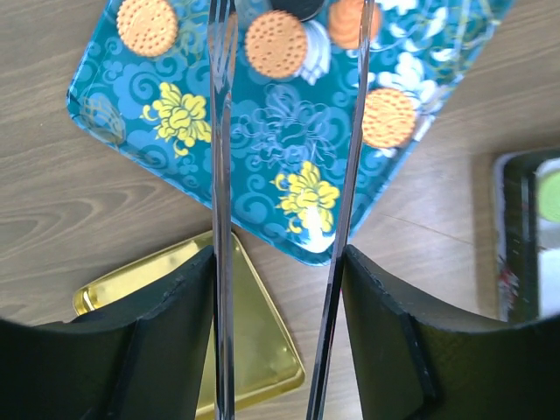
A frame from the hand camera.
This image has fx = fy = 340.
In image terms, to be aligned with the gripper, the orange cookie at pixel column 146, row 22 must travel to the right.
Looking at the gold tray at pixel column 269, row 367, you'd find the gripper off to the right in this shot.
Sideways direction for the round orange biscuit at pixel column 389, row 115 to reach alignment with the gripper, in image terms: left.
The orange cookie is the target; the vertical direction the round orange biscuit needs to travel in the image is up.
